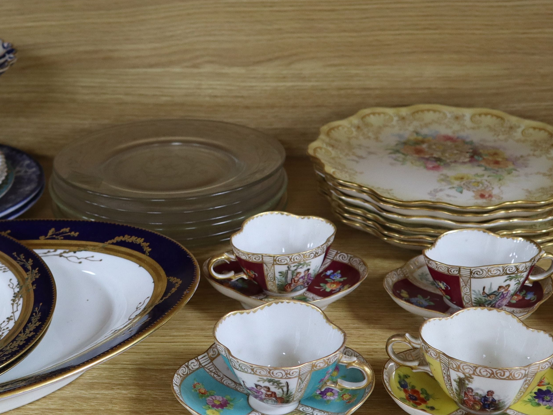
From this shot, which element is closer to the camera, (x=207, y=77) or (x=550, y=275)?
(x=550, y=275)

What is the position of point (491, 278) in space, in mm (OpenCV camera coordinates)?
(186, 62, 721)

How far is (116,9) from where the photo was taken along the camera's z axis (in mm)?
1004

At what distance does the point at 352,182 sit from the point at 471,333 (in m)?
0.23

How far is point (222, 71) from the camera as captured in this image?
105 cm

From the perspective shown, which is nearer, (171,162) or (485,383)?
(485,383)

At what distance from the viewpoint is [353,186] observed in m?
0.85

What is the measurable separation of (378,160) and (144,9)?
0.35 m

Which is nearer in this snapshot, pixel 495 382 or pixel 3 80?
pixel 495 382

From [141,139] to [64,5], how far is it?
0.20 m

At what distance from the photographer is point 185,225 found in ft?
2.80

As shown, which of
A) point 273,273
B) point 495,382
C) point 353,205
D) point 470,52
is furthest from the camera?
point 470,52

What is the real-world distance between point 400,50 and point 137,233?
1.46 ft

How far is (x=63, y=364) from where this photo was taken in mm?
640

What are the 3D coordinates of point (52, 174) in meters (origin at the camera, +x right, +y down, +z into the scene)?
(-0.27, -0.04, 0.92)

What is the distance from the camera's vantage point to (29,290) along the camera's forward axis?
2.24 ft

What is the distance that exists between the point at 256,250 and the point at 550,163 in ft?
1.24

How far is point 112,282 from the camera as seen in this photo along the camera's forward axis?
76 centimetres

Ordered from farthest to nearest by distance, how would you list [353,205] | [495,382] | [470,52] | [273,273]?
[470,52] > [353,205] > [273,273] > [495,382]

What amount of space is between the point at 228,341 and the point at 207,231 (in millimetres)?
216

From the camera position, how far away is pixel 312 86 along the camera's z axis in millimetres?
1060

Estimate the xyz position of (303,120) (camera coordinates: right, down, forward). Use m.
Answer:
(0.04, -0.12, 1.08)

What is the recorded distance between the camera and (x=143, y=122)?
103 cm
